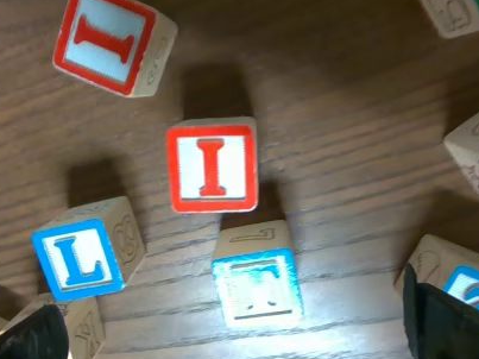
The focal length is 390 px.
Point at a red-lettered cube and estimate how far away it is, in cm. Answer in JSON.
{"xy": [209, 144], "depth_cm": 13.0}
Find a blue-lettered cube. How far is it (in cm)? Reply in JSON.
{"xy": [88, 241], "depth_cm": 14.3}
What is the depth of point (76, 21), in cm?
12.4
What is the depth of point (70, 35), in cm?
12.5
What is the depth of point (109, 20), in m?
0.123
